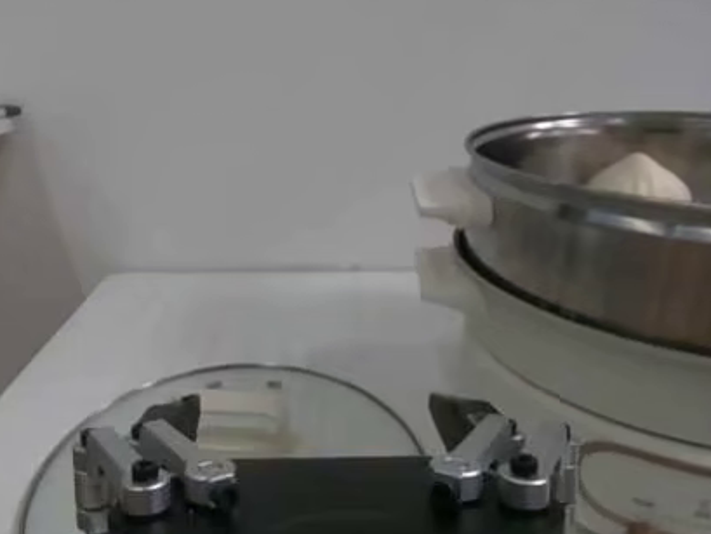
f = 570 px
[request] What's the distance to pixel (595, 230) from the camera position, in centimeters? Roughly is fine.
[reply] 30 cm
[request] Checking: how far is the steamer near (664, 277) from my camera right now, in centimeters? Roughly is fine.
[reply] 29 cm
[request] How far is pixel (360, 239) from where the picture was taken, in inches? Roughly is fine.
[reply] 29 in
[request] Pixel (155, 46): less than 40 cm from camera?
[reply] no
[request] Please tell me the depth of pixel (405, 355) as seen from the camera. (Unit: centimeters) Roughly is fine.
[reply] 56 cm
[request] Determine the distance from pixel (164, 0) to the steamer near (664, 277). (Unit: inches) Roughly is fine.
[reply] 22 in
